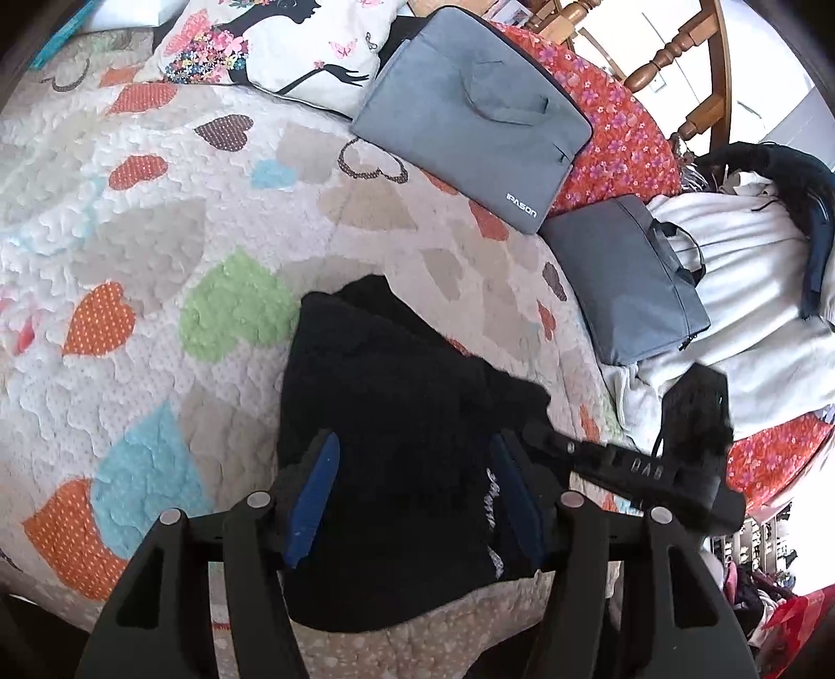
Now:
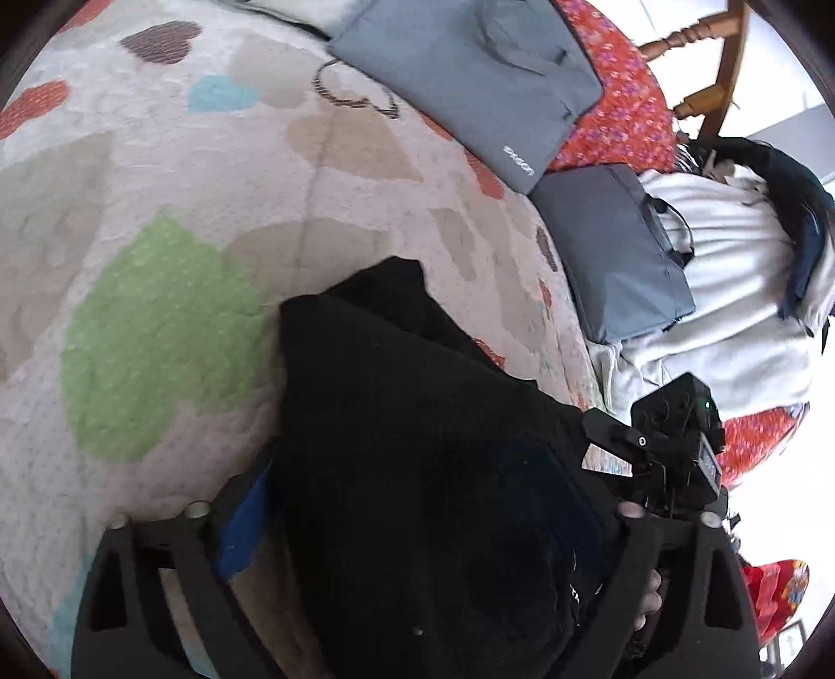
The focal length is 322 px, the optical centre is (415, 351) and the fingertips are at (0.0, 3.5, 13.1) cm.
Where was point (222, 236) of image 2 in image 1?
[274, 264]
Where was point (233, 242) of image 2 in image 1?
[280, 268]
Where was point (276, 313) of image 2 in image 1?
[300, 304]
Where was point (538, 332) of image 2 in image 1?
[530, 347]
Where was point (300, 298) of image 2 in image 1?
[314, 296]
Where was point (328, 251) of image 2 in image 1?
[338, 275]
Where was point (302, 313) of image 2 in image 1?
[314, 303]
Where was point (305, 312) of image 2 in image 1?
[315, 302]
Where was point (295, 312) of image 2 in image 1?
[307, 302]
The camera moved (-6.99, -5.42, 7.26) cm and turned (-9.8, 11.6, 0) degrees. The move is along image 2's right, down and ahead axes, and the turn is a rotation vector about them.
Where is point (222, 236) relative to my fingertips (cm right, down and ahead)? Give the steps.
In image 1: (274, 264)
Lens distortion: large, but it mostly cancels out here
With the camera's turn undone = (274, 264) rotated by (9.8, -11.6, 0) degrees = (173, 185)
Parallax in y = 185 − 236 = -51 px
Pixels from centre = 185 − 351 = -166 px
Depth = (focal length × move down − pixels from centre × move ahead) / parallax = (322 × (-5.42) − (-166) × 7.26) / (-51) = (-1745.24 − (-1205.16)) / (-51) = -540.08 / (-51) = 10.6 cm
Right of the camera ≈ -7.7 cm
Down from the camera ≈ -4.6 cm
Offset = (right, down, depth) − fingertips = (-7.7, -4.6, 10.6) − (0.0, 3.5, 13.1) = (-7.7, -8.1, -2.5) cm
Between the fingers? no
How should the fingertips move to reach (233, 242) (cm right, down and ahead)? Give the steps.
In image 1: (280, 268)
Lens distortion: large, but it mostly cancels out here
With the camera's turn undone = (280, 268) rotated by (9.8, -11.6, 0) degrees = (182, 191)
Parallax in x = 182 − 233 = -51 px
Pixels from centre = 182 − 415 = -233 px
Depth = (focal length × move right − pixels from centre × move ahead) / parallax = (322 × (-6.99) − (-233) × 7.26) / (-51) = (-2250.78 − (-1691.58)) / (-51) = -559.2 / (-51) = 11.0 cm
Right of the camera ≈ -7.4 cm
Down from the camera ≈ -4.4 cm
Offset = (right, down, depth) − fingertips = (-7.4, -4.4, 11.0) − (0.0, 3.5, 13.1) = (-7.4, -7.9, -2.1) cm
Between the fingers? no
